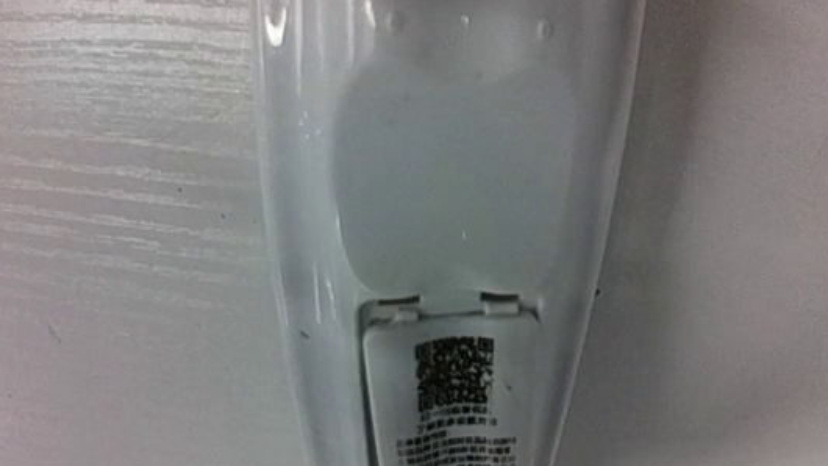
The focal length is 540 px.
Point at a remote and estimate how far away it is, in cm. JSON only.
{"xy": [444, 129], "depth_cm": 6.0}
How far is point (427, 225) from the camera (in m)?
0.066
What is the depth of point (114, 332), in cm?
9.1
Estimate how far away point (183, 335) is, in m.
0.094
